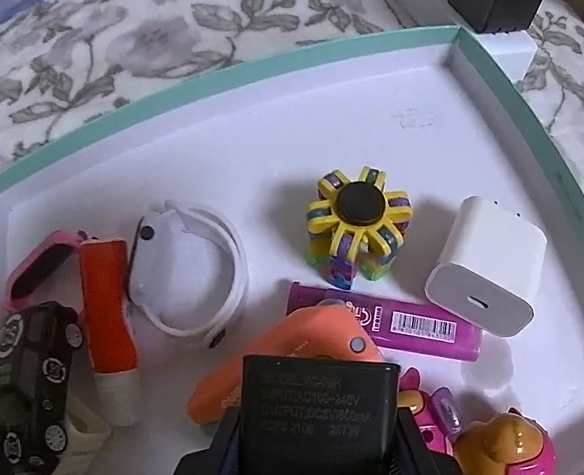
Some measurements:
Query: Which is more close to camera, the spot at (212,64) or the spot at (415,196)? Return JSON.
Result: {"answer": "spot at (415,196)"}
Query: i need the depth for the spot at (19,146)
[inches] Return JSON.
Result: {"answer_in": 9.5}
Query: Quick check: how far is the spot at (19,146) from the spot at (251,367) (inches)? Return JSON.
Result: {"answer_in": 9.7}
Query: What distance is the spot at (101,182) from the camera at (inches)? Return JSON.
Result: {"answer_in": 8.5}
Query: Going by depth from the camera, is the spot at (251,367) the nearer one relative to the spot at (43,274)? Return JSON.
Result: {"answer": true}
